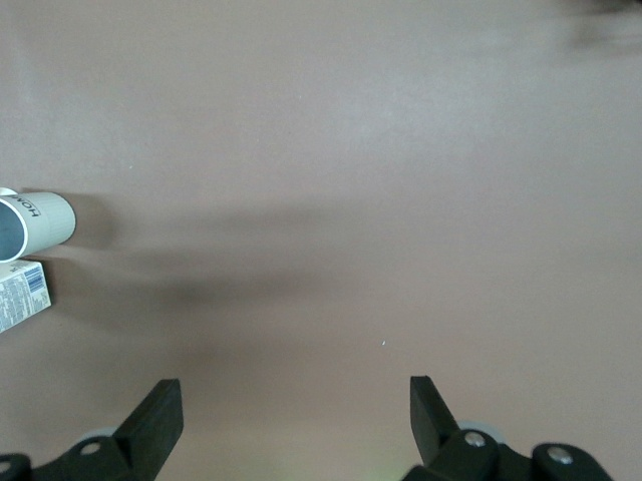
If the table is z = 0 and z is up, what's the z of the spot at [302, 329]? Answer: 0.0 centimeters
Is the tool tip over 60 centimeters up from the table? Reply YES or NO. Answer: NO
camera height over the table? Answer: 53.3 centimeters
